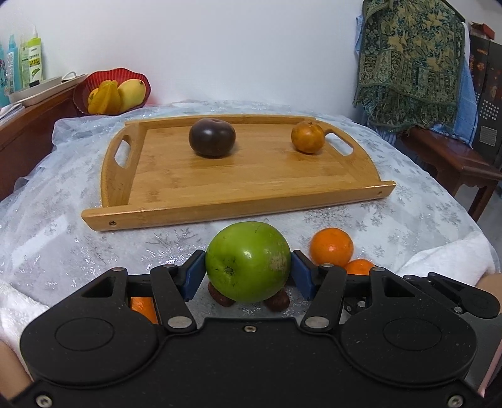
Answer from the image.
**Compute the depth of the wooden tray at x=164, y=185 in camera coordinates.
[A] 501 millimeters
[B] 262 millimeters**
[B] 262 millimeters

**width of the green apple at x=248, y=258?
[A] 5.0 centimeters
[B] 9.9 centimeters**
[A] 5.0 centimeters

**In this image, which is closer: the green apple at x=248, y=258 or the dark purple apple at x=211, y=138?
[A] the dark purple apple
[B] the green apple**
[B] the green apple

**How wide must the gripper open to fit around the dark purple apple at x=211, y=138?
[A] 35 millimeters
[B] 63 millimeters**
[B] 63 millimeters

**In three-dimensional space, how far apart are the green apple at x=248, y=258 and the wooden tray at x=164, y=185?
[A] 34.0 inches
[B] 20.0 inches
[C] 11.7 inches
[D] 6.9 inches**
[D] 6.9 inches

